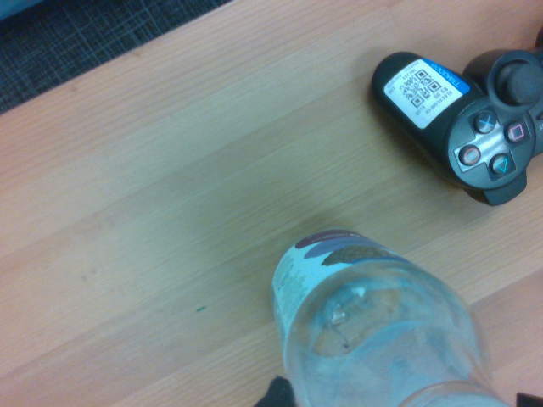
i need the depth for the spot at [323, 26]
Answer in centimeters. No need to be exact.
29 cm.
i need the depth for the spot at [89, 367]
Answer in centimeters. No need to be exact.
29 cm.
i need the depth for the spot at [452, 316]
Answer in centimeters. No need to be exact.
16 cm.
